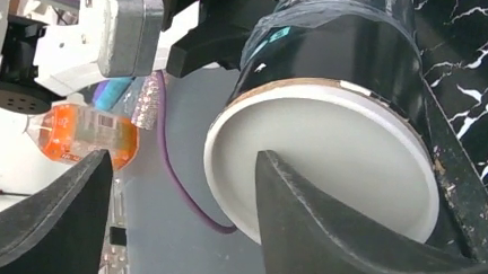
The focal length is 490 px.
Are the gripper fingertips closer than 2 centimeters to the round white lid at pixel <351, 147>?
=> nope
